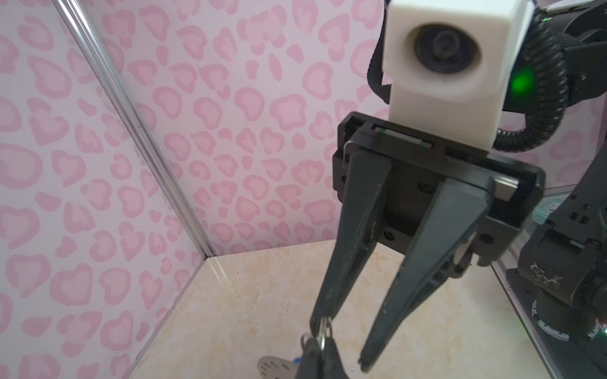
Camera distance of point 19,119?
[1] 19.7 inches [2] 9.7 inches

[1]

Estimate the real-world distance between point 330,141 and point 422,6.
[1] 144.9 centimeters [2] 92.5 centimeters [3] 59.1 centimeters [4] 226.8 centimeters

[3]

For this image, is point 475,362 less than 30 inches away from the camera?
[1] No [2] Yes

[2]

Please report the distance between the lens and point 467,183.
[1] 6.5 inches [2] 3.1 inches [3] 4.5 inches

[3]

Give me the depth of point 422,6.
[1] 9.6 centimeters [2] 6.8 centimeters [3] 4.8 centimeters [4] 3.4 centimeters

[2]

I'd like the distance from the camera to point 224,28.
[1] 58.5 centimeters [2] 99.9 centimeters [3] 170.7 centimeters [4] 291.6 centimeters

[1]

